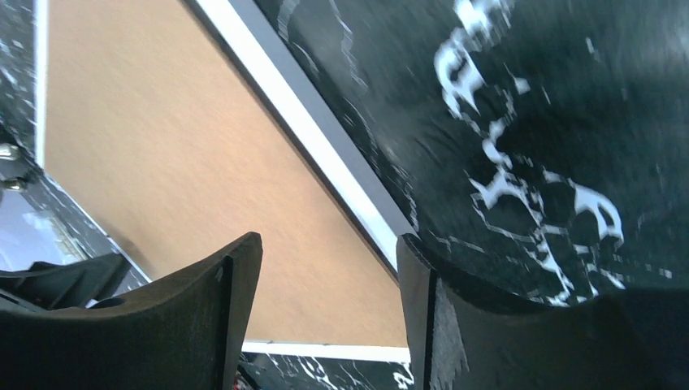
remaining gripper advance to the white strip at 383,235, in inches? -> 1.1 inches
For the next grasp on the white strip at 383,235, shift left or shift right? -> right
